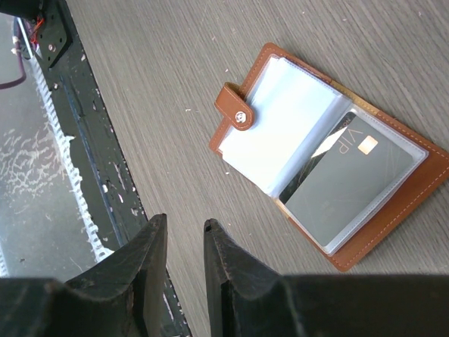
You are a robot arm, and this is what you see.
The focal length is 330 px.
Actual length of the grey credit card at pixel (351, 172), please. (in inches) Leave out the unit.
3.3

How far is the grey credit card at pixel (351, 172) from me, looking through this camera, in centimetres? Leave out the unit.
22.6

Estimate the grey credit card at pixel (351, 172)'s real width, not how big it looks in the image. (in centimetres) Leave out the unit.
5.7

